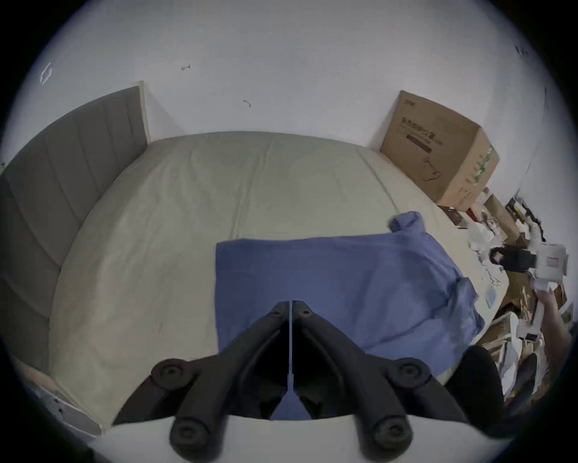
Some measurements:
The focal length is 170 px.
which one is more distant pixel 411,225 or pixel 330,301
(a) pixel 330,301
(b) pixel 411,225
b
How far away from the viewer does pixel 238,134 sit?
(a) 1.540 metres
(b) 1.099 metres
(c) 2.158 metres
(d) 0.784 metres
d
Pixel 293,252 or pixel 245,275, farther from camera?
(a) pixel 245,275
(b) pixel 293,252
b
